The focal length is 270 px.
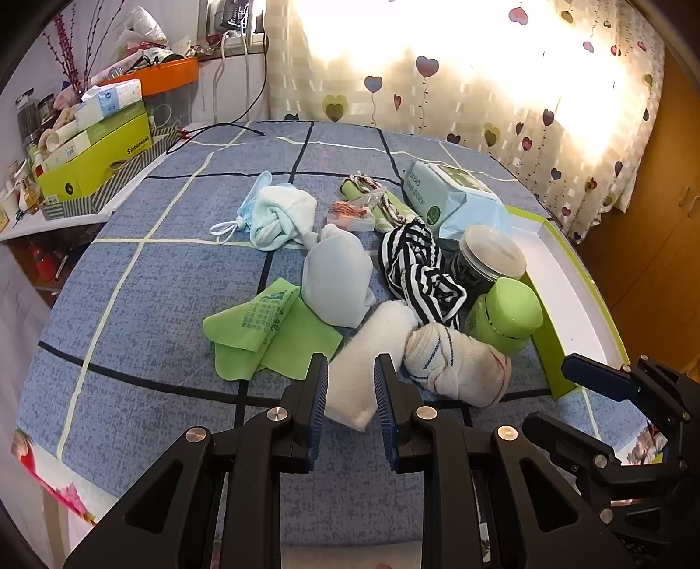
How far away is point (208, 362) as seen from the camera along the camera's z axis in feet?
0.58

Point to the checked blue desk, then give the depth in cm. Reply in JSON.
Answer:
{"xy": [131, 272], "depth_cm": 21.7}

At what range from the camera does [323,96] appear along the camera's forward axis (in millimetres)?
534

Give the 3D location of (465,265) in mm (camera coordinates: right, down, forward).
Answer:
(104, -25, 223)

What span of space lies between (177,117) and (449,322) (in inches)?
31.53

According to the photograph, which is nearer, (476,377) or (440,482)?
(440,482)

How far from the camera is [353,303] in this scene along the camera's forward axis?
202 millimetres

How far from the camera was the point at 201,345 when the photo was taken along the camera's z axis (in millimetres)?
184

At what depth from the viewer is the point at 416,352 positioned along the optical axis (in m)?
0.17

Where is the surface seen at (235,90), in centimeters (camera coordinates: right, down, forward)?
(-31.8, -57.3, 55.0)

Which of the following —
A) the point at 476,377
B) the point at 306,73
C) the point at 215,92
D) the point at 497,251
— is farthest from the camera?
the point at 215,92

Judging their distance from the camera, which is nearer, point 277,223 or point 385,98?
point 277,223

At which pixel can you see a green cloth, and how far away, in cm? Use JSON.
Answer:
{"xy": [263, 328], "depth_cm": 18.3}

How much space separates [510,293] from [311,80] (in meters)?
0.65

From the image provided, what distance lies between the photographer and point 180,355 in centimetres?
17.6

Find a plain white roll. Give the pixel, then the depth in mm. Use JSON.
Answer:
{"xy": [368, 350], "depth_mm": 179}

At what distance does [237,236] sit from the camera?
0.27m

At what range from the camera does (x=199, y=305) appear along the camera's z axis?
208mm

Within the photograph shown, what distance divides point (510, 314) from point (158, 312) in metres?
0.29

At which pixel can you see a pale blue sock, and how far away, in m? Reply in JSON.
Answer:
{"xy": [337, 280], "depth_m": 0.203}

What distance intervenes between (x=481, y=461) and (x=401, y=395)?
0.04 m
